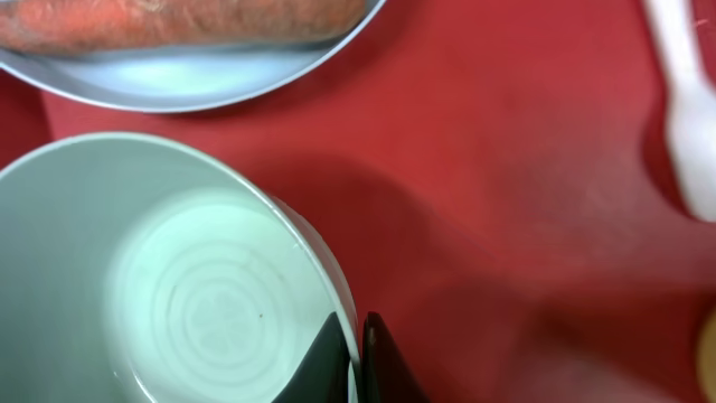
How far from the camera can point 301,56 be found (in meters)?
0.132

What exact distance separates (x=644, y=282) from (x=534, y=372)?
0.058 metres

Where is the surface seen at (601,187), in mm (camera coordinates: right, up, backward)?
(99, 6, -147)

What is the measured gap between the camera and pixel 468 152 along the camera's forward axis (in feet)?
0.479

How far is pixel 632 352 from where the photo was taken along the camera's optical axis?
5.61 inches

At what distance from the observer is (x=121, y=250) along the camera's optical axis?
0.420ft

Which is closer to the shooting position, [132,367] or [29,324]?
[29,324]

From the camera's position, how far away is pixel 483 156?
14.6cm

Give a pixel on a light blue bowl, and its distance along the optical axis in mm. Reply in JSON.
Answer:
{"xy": [190, 291], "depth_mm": 132}

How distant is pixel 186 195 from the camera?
126 millimetres

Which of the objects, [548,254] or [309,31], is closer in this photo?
[309,31]

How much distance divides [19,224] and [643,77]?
0.757 feet

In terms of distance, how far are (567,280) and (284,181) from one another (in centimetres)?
11.9

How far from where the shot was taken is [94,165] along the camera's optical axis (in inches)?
4.13

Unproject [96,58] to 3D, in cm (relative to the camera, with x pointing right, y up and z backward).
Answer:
(-9.6, 5.3, -13.2)

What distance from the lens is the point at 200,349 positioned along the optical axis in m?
0.132

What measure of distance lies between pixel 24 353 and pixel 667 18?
0.260 metres
